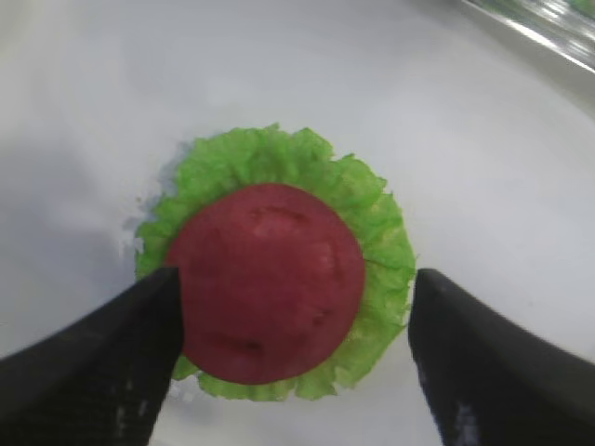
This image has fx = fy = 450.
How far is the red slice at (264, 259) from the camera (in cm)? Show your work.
Physical span ≈ 7.9 cm
Edge pixels: (250, 186), (288, 377)
Apparent span = √((288 − 250)² + (377 − 186)²) = 195 px
Depth = focal length × physical span / apparent span = 450 × 7.9 / 195 = 18.2 cm
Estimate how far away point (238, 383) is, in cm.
18.5
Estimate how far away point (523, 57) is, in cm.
20.1
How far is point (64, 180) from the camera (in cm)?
20.4
